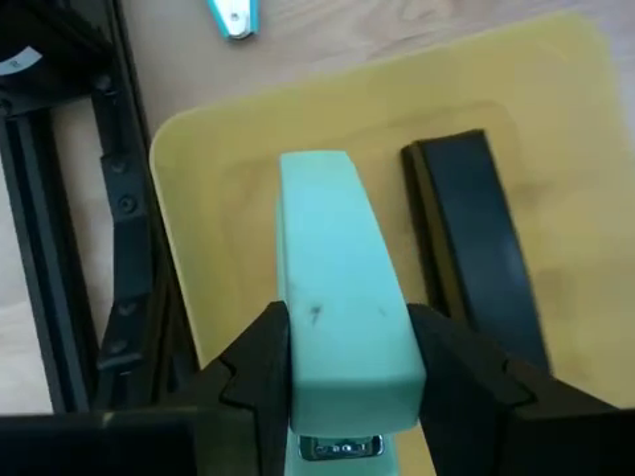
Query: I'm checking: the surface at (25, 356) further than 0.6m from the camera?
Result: Nope
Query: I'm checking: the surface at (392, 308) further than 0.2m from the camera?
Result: Nope
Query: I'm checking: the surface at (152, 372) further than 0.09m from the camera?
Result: Yep
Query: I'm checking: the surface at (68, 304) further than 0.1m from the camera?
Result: Yep
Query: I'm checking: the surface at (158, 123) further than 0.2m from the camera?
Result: Yep
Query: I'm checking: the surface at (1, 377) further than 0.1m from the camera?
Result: Yep
